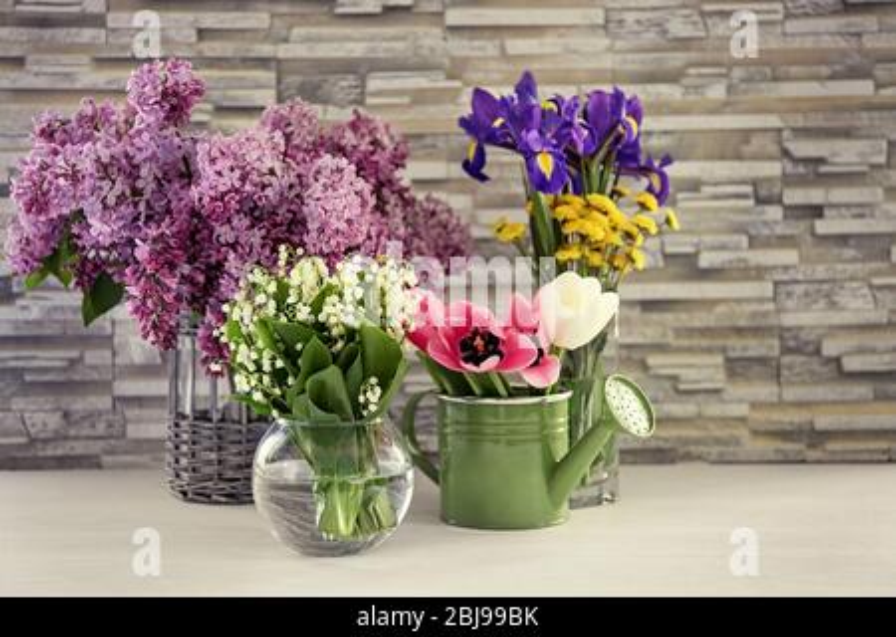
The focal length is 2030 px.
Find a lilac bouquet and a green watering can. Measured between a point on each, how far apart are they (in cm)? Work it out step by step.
Lilac bouquet: pixel (206, 204), depth ≈ 179.2 cm
Green watering can: pixel (518, 452), depth ≈ 180.7 cm
Offset across the image ≈ 35.4 cm
Depth offset = 180.7 − 179.2 = 1.5 cm
Straight-line distance = √(offset across the image² + depth offset²) = √(35.4² + 1.5²) = 35.4 cm
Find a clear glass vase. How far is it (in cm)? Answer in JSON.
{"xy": [584, 421], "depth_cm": 189.6}
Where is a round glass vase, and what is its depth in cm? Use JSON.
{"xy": [333, 484], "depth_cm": 171.0}
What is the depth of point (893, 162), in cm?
209.1
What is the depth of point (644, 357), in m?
2.098
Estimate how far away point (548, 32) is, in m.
2.079
